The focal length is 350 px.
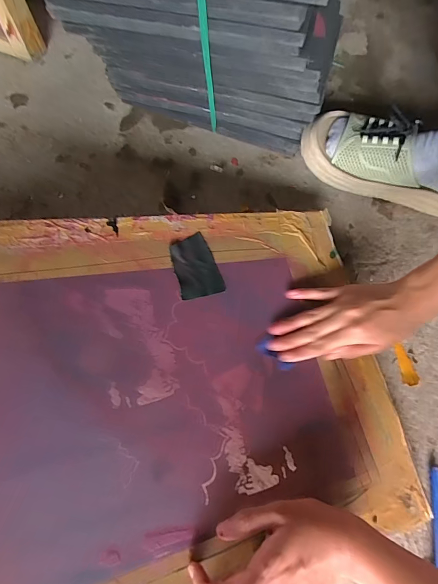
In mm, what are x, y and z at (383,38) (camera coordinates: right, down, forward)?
(273, -420, 577)

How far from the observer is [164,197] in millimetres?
487

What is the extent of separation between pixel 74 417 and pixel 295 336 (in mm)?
224

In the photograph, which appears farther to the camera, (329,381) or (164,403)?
(329,381)

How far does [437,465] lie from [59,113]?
0.704m

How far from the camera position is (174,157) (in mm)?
518

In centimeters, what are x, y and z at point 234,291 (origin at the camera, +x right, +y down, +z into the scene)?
(1.6, 0.0, 37.2)

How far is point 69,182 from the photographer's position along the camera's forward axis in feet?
1.674

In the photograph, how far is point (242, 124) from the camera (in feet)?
1.604

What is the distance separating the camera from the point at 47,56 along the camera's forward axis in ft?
1.917

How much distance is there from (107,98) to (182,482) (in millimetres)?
553

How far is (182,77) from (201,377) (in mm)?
374

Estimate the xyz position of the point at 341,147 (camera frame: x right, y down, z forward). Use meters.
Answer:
(0.156, -0.185, 0.443)

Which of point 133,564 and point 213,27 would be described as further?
point 213,27

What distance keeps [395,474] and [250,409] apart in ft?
0.547

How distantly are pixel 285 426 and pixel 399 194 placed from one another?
0.345 meters

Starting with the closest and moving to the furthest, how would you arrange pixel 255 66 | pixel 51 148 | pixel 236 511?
pixel 236 511, pixel 255 66, pixel 51 148

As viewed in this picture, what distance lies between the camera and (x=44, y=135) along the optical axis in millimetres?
535

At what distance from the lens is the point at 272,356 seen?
0.362 metres

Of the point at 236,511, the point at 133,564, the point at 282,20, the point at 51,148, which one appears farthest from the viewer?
the point at 51,148

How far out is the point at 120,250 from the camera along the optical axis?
1.138ft

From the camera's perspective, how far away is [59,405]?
11.20 inches

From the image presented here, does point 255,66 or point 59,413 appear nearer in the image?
point 59,413
